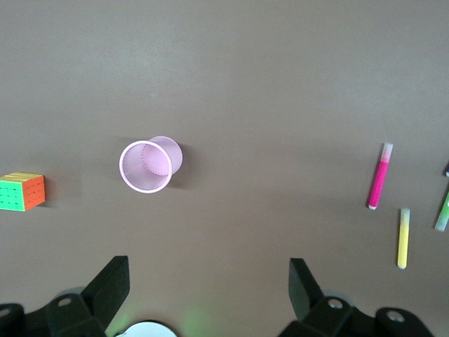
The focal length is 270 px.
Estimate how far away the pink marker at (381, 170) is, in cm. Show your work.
Actual span ≈ 13.1 cm
Edge pixels: (371, 208), (389, 143)
Span in the image = √((389 - 371)² + (208 - 143)²) = 67 px
Distance = focal length × actual span / span in the image = 270 × 13.1 / 67 = 52.8 cm
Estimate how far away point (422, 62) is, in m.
0.478
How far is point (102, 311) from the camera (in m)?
0.121
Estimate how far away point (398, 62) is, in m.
0.481
